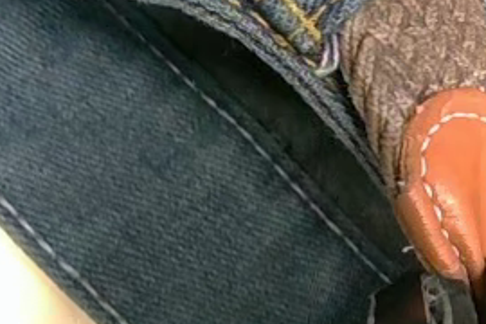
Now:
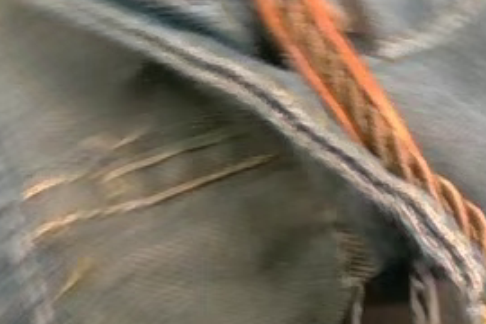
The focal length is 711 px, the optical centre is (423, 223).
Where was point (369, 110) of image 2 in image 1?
moved
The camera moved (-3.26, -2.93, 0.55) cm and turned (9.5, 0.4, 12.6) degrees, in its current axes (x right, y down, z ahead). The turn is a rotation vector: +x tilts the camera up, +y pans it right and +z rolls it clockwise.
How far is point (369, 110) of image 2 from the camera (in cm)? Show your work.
Same point in image 1: it moved, so can't triangulate
Depth ≈ 8.4 cm
